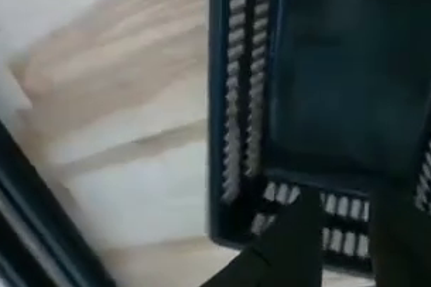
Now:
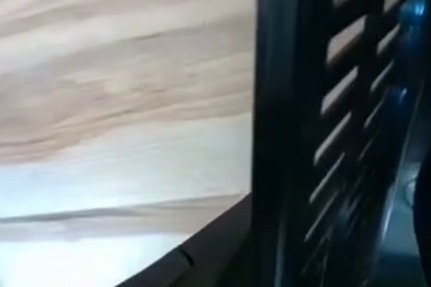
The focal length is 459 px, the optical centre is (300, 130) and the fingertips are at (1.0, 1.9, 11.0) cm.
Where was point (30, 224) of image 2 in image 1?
[130, 147]
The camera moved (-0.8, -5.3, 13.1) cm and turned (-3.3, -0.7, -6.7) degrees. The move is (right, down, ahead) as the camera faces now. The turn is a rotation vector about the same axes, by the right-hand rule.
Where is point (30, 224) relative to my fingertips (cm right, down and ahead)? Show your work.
In image 1: (130, 147)
Lens distortion: small
With the camera's turn undone = (130, 147) rotated by (3.3, 0.7, 6.7) degrees = (137, 101)
Disparity in y = 101 - 224 = -123 px
Pixels from centre = 101 - 130 = -29 px
Depth = (focal length * move down - pixels from centre * move ahead) / disparity = (459 * (-5.3) - (-29) * 13.1) / (-123) = (-2432.7 - (-379.9)) / (-123) = -2052.8 / (-123) = 16.7 cm
Right of the camera ~ -10.0 cm
Down from the camera ~ 3.4 cm
From the fingertips = (right, down, depth) - fingertips = (-10.0, 3.4, 16.7) - (1.0, 1.9, 11.0) = (-11.0, 1.5, 5.7) cm
Would the fingertips close on that exact spot? no
